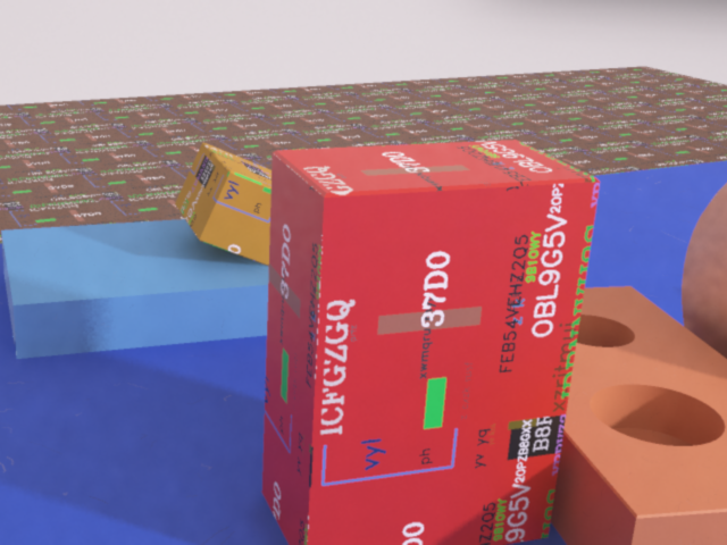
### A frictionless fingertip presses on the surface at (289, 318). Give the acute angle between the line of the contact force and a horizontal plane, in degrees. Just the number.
0

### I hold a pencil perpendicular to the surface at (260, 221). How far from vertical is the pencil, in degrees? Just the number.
90

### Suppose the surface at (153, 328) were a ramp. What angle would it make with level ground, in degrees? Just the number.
90

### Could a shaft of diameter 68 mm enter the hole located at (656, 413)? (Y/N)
N

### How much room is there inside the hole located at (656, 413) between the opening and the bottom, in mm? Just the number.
14

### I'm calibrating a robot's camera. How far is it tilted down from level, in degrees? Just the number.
21

